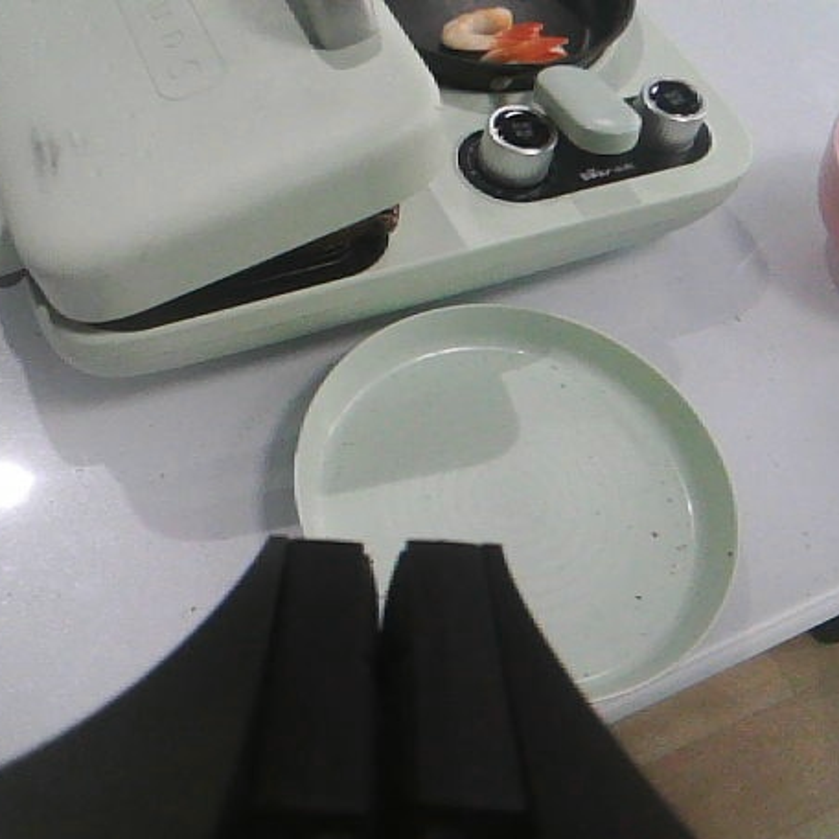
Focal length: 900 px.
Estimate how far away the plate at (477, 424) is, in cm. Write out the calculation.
Real size ≈ 18.6 cm
Edge pixels: (330, 374), (727, 586)
Size in pixels = √((727 − 330)² + (586 − 374)²) = 450 px
Distance from the camera = focal length × real size ÷ size in pixels = 900 × 18.6 ÷ 450 = 37.2 cm
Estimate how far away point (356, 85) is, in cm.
33.3
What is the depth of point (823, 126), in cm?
56.1
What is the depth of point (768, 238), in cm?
50.0
